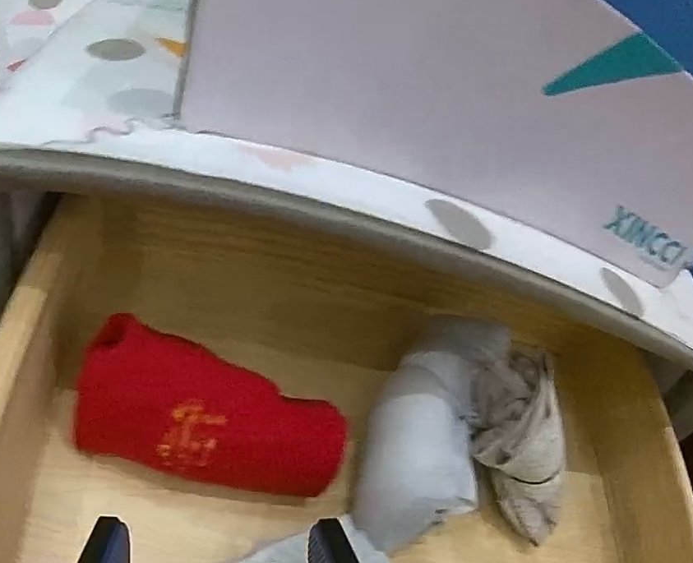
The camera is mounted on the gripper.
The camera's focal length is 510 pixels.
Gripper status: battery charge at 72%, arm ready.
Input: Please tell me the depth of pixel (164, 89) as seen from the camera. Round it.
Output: 8 inches
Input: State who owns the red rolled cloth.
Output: I can't tell from the photo who owns the red rolled cloth.
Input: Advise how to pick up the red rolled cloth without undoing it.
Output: Grip gently around its middle.
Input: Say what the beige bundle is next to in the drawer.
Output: The beige bundle is next to a pale grey roll of cloth.
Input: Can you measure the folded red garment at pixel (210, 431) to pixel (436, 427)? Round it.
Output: 4 inches
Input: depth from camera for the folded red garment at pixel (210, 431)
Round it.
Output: 8 inches
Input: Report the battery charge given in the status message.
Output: The battery charge is 72%.
